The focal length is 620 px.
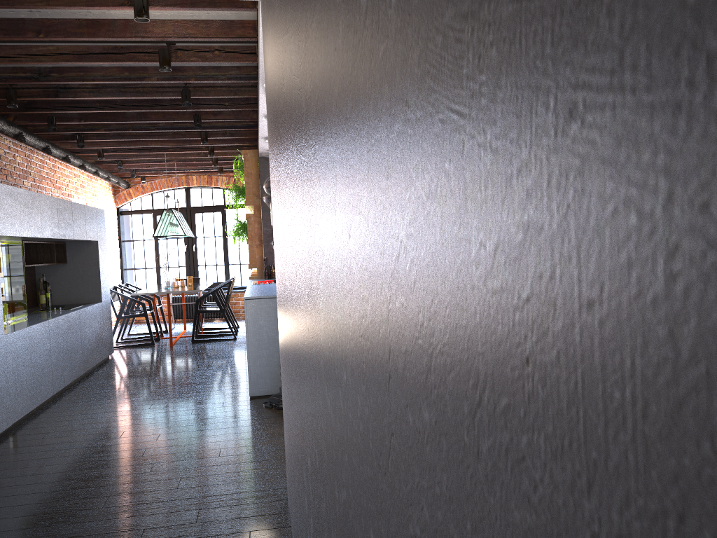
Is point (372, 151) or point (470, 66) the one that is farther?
point (372, 151)

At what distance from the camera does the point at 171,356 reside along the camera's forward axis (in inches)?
293

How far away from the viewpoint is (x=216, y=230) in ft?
156

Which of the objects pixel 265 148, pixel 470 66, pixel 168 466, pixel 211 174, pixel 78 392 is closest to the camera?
pixel 470 66

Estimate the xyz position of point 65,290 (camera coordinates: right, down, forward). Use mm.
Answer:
(-3395, 201, 7194)

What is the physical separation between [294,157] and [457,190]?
3.10 ft

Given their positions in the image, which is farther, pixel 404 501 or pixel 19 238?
pixel 19 238

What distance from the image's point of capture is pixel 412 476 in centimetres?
33

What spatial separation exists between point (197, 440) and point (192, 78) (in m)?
2.84

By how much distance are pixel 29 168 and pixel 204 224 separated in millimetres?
40959

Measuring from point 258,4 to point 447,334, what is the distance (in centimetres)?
338

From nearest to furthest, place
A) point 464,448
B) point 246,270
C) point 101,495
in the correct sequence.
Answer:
1. point 464,448
2. point 101,495
3. point 246,270

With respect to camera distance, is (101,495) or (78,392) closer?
(101,495)

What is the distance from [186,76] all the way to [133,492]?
326 centimetres

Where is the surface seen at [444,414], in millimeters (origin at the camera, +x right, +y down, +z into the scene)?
(37, 60, 264)

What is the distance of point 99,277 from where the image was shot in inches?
285

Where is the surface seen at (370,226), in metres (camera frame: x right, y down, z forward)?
(0.01, -0.03, 0.41)

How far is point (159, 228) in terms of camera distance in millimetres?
8567

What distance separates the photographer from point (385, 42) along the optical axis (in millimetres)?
338

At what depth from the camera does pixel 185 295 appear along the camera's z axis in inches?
438

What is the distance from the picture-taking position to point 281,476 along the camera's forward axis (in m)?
3.35

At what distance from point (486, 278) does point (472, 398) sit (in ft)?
0.16

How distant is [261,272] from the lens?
26.9 feet
